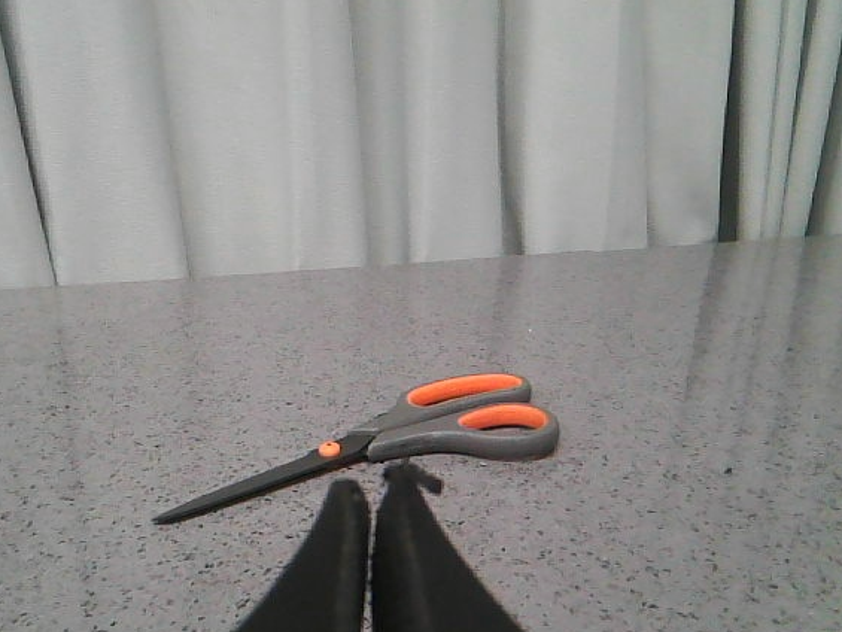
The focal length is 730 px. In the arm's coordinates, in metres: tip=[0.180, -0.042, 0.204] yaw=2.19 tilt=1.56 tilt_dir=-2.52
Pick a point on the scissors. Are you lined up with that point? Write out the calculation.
Scissors: pixel (480, 413)
Spot straight below the gripper: below the picture
Error right in the picture ~ 0.055 m
Error up in the picture ~ 0.221 m
Picture right, in the arm's axes = (cos(yaw), sin(yaw)) = (cos(2.19), sin(2.19)) = (-0.580, 0.814)
Picture up, in the arm's axes = (-sin(yaw), cos(yaw)) = (-0.814, -0.580)
Move = error right * picture right + error up * picture up = 0.055 * (-0.580, 0.814) + 0.221 * (-0.814, -0.580) = (-0.212, -0.083) m
Target = tip + move = (0.180, -0.042) + (-0.212, -0.083) = (-0.032, -0.125) m
Distance to move = sqrt((-0.212)**2 + (-0.083)**2) = 0.228 m
Lined up (within 0.02 m)? 0.228 >= 0.02, so no
